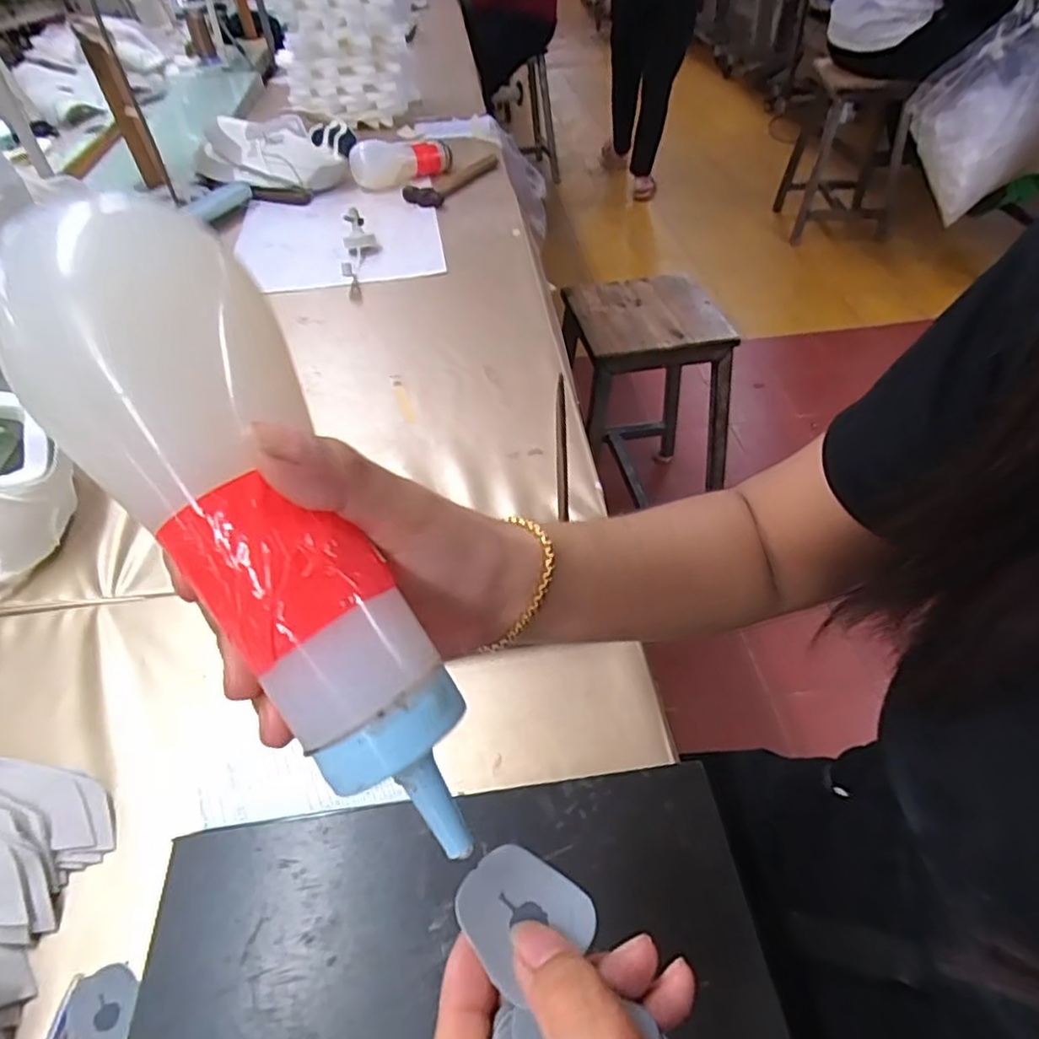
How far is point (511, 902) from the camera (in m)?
0.192
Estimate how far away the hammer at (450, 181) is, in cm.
110.4
